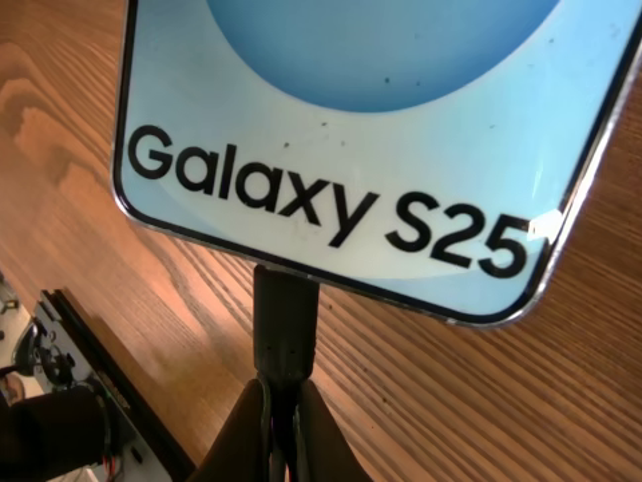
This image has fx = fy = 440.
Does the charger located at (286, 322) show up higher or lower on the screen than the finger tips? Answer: higher
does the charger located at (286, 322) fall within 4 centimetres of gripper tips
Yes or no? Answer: yes
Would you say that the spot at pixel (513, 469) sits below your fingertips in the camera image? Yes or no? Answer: yes
